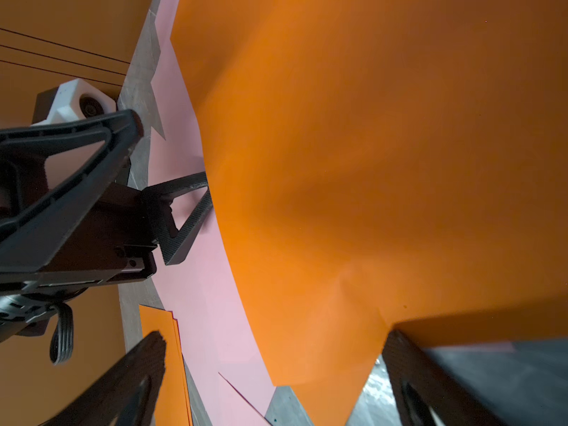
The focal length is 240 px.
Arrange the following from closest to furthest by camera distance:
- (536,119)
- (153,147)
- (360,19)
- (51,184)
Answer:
(536,119), (360,19), (51,184), (153,147)

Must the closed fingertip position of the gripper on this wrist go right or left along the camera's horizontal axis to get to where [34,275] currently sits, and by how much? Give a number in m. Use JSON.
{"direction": "left", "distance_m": 0.119}

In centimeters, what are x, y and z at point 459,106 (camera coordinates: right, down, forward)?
(5.6, -3.2, 7.8)

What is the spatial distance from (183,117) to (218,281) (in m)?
0.152

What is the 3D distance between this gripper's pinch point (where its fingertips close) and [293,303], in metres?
0.046

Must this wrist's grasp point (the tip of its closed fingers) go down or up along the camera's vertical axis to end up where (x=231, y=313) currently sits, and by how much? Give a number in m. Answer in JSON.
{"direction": "down", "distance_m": 0.028}

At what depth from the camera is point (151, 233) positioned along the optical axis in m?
0.194

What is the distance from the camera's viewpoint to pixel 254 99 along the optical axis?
0.486 feet

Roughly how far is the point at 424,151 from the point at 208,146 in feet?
0.518

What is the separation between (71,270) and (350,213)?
0.492 ft

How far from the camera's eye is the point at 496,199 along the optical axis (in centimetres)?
7.5

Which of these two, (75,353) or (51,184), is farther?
(75,353)

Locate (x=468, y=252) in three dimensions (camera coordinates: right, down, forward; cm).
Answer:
(6.0, 1.2, 8.1)

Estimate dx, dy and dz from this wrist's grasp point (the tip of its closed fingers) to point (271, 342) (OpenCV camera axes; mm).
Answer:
(-6, 31, 64)

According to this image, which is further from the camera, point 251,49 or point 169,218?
point 169,218

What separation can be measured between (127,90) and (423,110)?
0.447 metres

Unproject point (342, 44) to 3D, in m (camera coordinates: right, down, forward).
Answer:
(0.025, -0.069, 0.104)

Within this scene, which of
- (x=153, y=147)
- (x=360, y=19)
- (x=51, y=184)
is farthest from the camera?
(x=153, y=147)

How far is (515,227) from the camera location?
72 mm

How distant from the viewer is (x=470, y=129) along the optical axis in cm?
7.7

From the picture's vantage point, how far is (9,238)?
0.310ft

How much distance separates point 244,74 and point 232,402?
244mm

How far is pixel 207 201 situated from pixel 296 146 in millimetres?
91

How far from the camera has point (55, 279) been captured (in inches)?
4.95

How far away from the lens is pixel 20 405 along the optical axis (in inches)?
21.03

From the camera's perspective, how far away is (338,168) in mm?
112

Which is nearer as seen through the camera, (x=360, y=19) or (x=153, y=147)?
(x=360, y=19)
